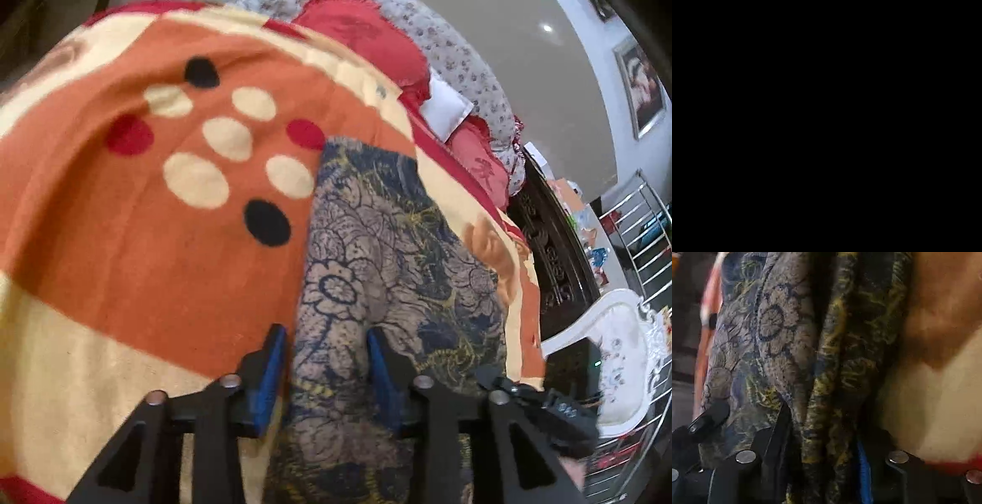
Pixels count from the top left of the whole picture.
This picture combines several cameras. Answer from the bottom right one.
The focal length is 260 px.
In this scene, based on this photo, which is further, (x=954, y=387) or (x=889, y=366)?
(x=889, y=366)

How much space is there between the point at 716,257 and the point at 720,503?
1.915 m

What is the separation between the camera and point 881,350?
0.279 ft

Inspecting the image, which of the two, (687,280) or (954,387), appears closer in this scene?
(954,387)

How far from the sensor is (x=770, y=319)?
0.317 ft

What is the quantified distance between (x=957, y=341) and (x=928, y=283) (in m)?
0.024

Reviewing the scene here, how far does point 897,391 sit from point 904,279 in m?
0.040

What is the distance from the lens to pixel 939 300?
78mm

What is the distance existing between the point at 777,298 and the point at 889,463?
72 mm

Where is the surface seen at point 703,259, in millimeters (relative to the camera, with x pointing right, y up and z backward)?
(-876, 806, -1512)

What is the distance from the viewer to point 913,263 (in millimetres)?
83

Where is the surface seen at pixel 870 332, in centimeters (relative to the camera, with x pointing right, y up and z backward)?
(1.5, 1.5, -8.5)

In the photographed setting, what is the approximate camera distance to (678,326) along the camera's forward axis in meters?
1.402

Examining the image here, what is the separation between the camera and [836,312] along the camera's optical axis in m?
0.082

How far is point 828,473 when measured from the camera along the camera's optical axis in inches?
3.38

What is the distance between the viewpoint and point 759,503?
6.6cm

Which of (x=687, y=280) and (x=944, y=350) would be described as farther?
(x=687, y=280)
